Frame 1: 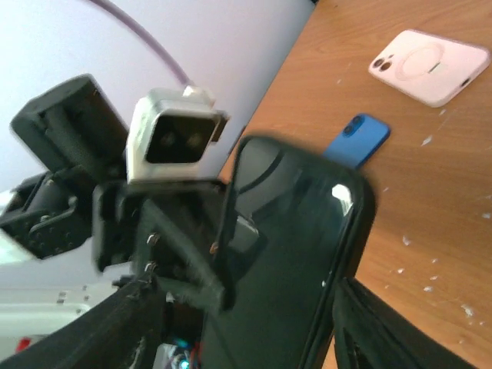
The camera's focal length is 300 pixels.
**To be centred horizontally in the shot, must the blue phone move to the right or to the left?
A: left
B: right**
A

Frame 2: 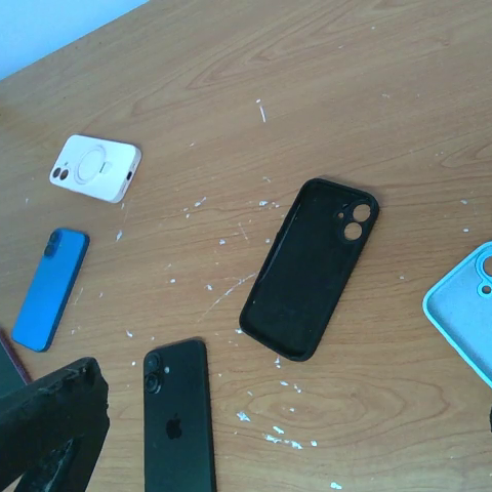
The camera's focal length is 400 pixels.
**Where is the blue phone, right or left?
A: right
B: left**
B

